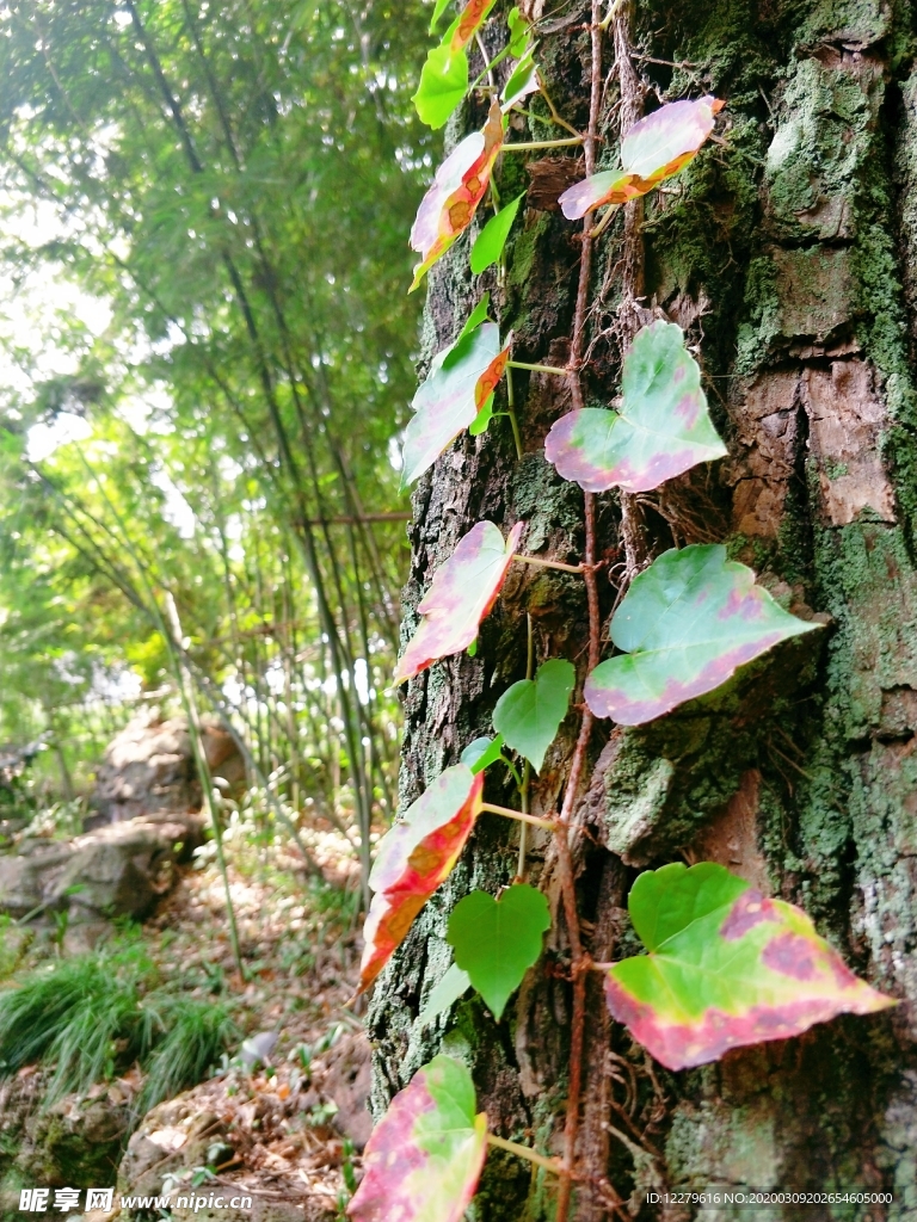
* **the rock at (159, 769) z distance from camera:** 378 centimeters.
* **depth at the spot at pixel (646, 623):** 48 centimeters.
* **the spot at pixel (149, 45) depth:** 194 centimeters.
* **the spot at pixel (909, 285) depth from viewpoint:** 54 centimeters.
